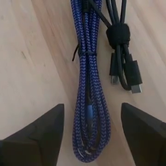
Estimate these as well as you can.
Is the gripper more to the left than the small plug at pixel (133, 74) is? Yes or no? Yes
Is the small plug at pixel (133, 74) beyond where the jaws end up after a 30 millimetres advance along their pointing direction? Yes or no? No
